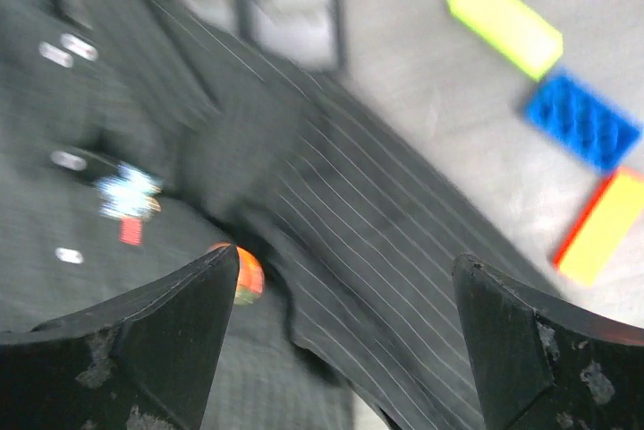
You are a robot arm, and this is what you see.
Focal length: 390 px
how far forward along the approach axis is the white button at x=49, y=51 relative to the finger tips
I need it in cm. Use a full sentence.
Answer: The forward distance from the fingertips along the approach axis to the white button at x=49, y=51 is 20.9cm.
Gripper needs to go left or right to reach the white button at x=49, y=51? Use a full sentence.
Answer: Relative to my fingers, the white button at x=49, y=51 is on my left.
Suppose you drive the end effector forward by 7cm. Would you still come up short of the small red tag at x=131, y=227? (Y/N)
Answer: Y
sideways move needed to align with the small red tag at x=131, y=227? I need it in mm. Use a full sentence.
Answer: Centering the tool tip on the small red tag at x=131, y=227 calls for a sideways translation of 162mm left.
